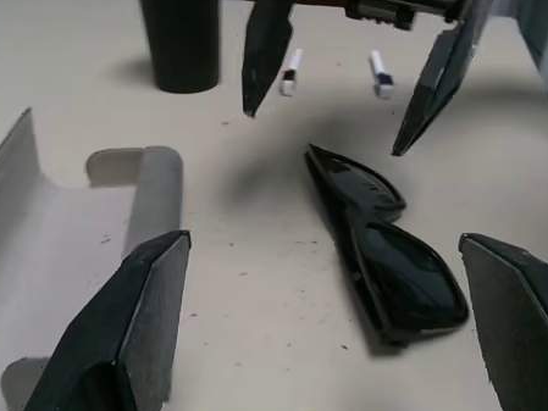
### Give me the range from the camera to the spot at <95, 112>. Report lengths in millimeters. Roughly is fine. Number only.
381

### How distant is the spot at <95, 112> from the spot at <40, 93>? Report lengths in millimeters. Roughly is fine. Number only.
74

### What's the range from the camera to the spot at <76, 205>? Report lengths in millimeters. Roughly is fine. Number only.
273

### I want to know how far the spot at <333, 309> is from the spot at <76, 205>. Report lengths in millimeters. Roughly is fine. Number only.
161

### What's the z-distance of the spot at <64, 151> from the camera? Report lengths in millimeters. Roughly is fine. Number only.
329

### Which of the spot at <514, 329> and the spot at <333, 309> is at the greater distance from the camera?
spot at <333, 309>

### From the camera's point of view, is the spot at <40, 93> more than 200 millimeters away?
yes

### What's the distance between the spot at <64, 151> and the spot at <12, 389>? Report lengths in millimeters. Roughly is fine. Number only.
199

